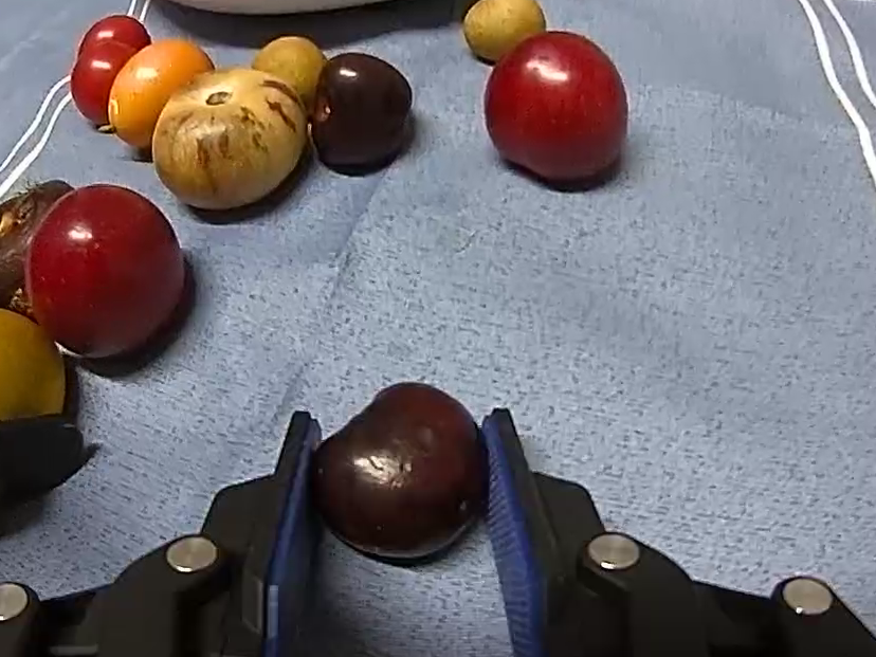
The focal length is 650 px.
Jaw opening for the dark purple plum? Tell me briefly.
The dark purple plum measures 1.2 in across.
